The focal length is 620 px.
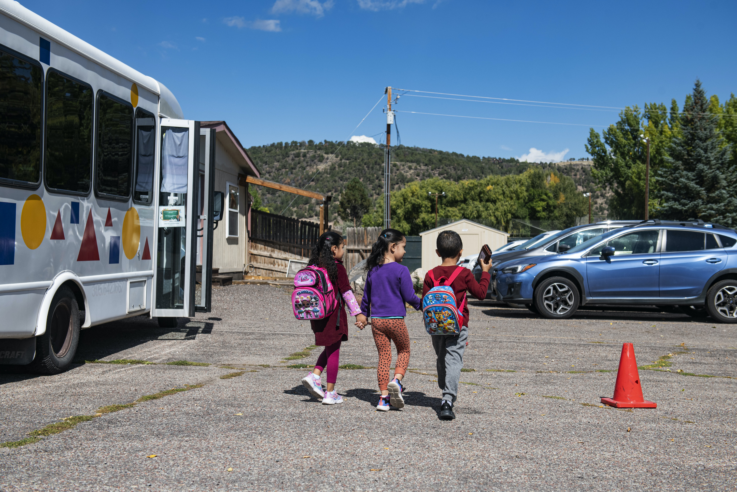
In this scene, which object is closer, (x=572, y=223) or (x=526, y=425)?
(x=526, y=425)

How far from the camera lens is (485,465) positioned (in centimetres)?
355

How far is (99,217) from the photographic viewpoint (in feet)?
22.2

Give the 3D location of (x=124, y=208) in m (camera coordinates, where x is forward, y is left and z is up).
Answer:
(7.37, 2.89, 0.44)

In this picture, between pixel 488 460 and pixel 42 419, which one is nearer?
pixel 488 460

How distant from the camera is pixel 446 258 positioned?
4930 mm

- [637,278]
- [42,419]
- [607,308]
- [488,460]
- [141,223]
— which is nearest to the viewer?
[488,460]

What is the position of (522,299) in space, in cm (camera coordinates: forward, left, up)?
(1151, -285, -100)

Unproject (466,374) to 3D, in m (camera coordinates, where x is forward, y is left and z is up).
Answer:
(6.63, -1.04, -1.37)

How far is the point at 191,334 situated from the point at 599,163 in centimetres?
5604

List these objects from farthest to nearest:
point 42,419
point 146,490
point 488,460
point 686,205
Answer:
point 686,205 > point 42,419 > point 488,460 > point 146,490

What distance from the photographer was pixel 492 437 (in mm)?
4145

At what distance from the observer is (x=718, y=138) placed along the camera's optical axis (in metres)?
37.7

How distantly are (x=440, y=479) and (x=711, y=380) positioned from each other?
4.53 m

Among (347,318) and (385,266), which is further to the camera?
(347,318)

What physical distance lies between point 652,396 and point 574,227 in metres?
9.01

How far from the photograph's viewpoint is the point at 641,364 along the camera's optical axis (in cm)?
745

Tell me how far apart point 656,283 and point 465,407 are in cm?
757

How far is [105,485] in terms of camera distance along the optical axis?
3.10 m

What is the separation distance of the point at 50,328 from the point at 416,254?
21440 millimetres

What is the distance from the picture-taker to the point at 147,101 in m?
8.03

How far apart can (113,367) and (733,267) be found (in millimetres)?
10311

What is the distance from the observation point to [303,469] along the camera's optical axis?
3.41m
